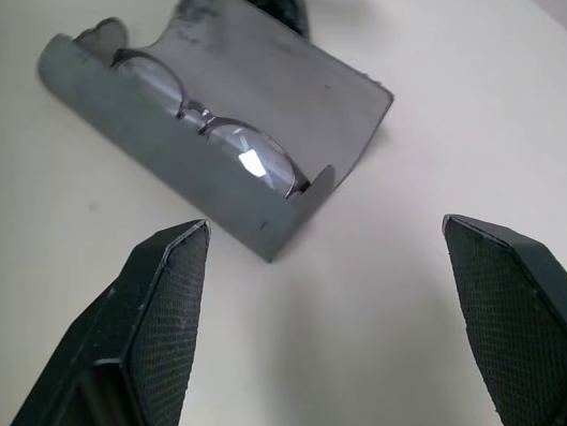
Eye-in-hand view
(1) Report the depth value at the spot at (552, 276). Report lengths in millimeters.
Solution: About 68 millimeters
(2) Please tell me the depth of the spot at (223, 221) as seen from the camera. Report lengths in millimeters.
Solution: About 199 millimeters
(3) please estimate depth for the spot at (81, 42)
Report lengths in millimeters.
Solution: About 217 millimeters
(4) Of the spot at (493, 326) and the spot at (90, 207), which sits deeper in the scene?
Solution: The spot at (90, 207)
(5) distance from camera to the spot at (152, 260) (millimeters)?
Solution: About 74 millimeters
